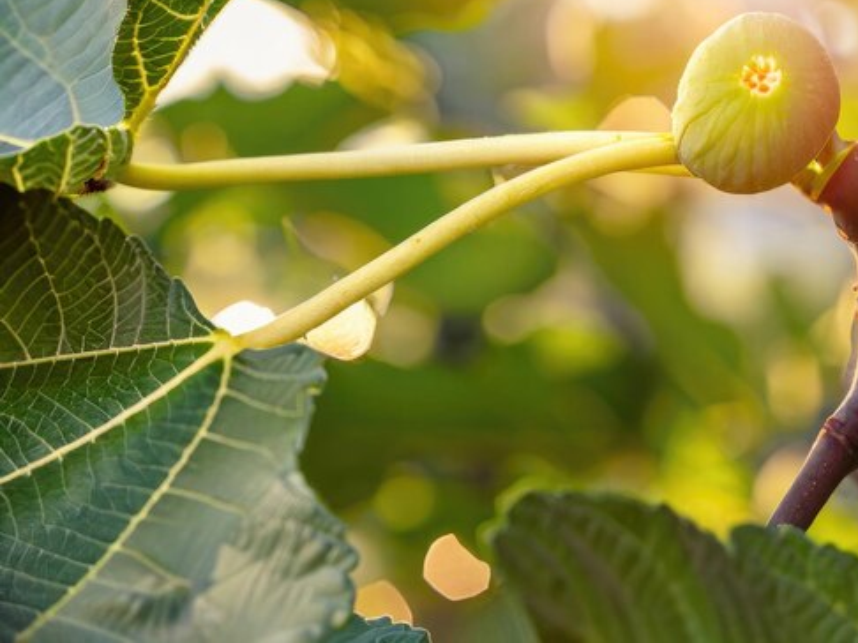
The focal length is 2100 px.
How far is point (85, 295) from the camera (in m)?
0.426
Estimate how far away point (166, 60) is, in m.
0.439
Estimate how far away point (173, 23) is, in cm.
43.7
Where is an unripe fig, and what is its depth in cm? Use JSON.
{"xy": [754, 103], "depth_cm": 39.2}
